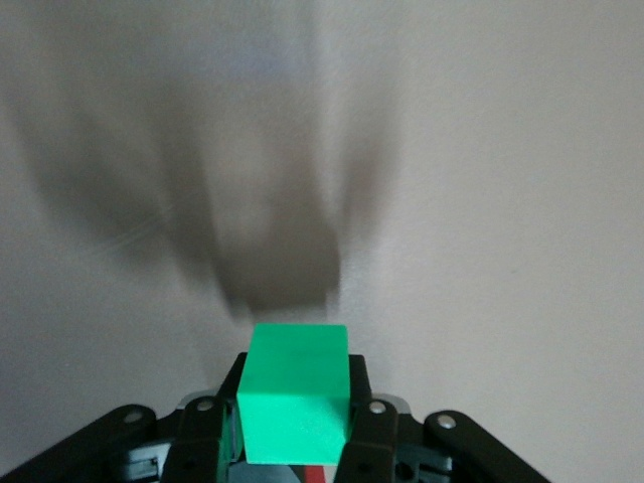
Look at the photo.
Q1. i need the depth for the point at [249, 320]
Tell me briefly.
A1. About 18.4 cm from the camera.

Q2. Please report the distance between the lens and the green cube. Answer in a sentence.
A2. I'd say 11.8 cm.

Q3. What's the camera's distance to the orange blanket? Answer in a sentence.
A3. I don't see an orange blanket.

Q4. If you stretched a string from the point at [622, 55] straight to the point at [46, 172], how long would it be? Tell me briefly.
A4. Around 22.4 cm, point to point.

